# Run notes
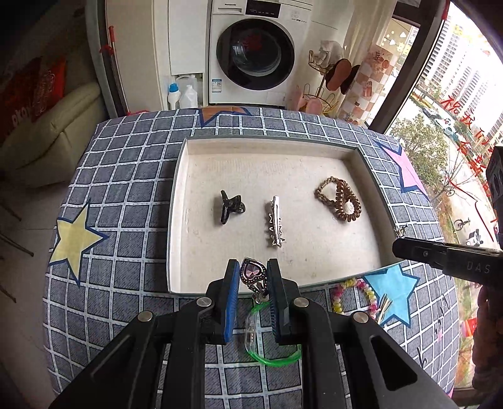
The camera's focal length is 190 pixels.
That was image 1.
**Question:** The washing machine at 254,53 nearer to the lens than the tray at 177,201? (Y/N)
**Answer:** N.

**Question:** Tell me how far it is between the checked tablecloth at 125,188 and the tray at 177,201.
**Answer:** 10.2 cm.

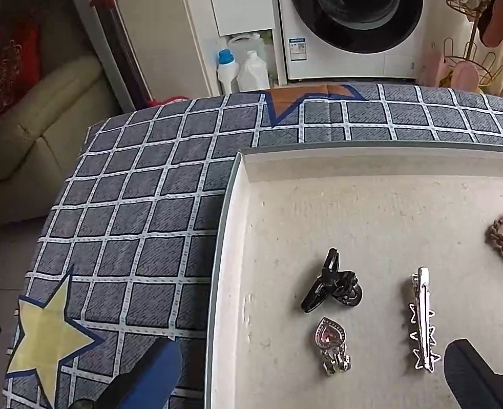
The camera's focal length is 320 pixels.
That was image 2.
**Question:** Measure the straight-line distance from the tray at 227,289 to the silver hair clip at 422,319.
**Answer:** 11.9 cm.

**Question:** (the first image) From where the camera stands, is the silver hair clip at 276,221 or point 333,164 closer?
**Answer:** The silver hair clip at 276,221.

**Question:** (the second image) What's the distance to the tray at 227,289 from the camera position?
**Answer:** 18.9 cm.

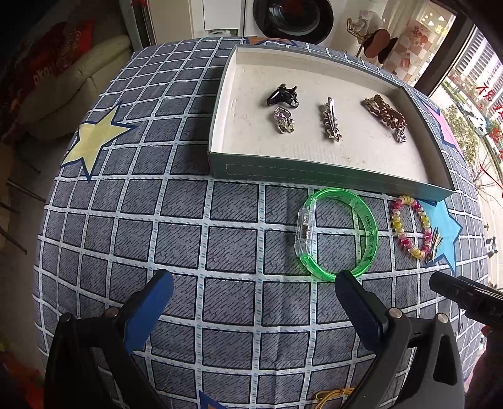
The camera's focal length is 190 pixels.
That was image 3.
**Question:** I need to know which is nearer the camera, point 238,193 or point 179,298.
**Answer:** Point 179,298.

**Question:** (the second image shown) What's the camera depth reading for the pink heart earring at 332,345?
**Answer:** 15.9 cm.

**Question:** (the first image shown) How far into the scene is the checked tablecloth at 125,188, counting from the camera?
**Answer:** 23.8 cm.

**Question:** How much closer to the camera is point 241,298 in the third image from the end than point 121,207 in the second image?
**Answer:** 8.7 cm.

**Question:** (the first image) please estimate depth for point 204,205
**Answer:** 23.7 cm.

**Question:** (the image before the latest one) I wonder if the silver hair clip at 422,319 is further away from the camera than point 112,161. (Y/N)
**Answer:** N.

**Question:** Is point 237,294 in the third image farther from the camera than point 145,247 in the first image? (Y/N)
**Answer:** N.

